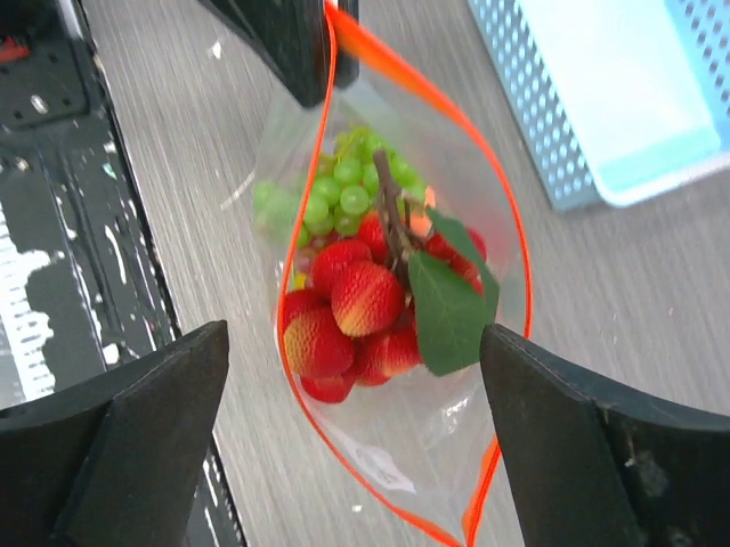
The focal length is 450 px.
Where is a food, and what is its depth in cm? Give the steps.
Pixel: (368, 296)
Edge pixels: (355, 262), (378, 331)
Size in pixels = √((378 − 355)² + (331 − 262)²) = 73 px
True size ≈ 3.6 cm
Depth = focal length × true size / size in pixels = 450 × 3.6 / 73 = 22.2 cm
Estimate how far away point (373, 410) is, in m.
0.392
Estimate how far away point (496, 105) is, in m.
0.421
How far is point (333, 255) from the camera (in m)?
0.241
